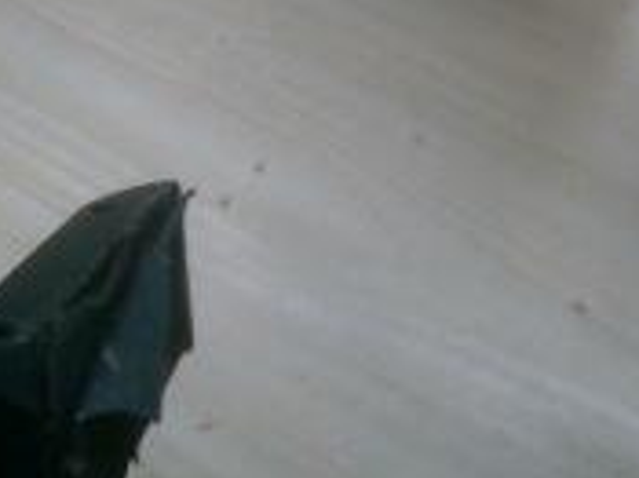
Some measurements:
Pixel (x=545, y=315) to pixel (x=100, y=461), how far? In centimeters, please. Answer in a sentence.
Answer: The vector from pixel (x=545, y=315) to pixel (x=100, y=461) has a length of 9.3 cm.
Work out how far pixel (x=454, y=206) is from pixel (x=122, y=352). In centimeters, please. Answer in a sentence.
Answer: The distance separating pixel (x=454, y=206) and pixel (x=122, y=352) is roughly 9.2 cm.
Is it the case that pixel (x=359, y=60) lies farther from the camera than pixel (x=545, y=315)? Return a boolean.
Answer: true
